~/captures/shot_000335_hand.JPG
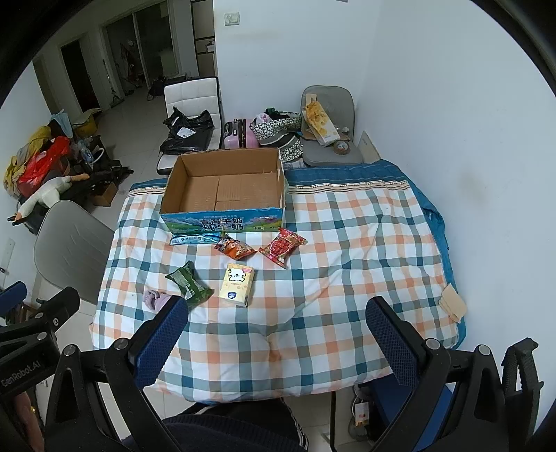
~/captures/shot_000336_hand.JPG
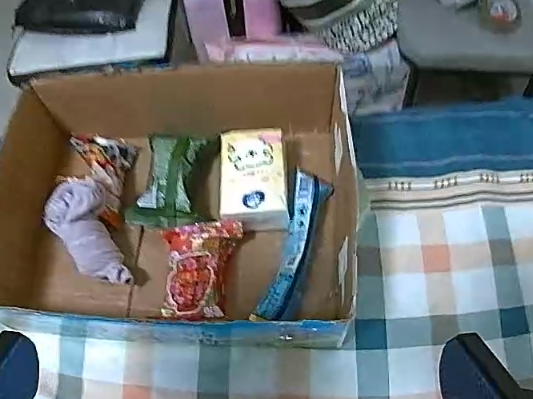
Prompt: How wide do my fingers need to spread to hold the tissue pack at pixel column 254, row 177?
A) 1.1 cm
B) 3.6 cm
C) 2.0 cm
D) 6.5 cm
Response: D)

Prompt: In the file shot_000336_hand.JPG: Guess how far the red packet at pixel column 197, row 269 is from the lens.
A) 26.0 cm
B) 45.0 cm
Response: B)

